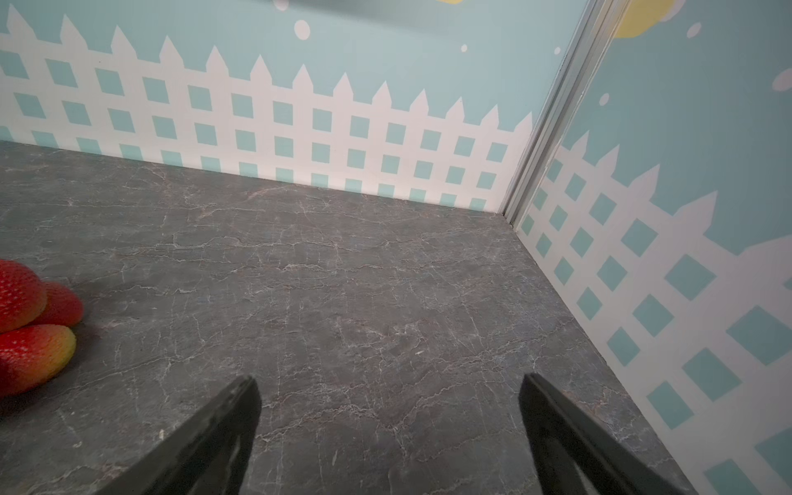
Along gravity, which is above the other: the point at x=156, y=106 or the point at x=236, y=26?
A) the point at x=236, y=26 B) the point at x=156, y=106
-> A)
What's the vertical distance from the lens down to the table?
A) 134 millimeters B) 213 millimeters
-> B)
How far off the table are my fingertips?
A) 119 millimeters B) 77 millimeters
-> A)
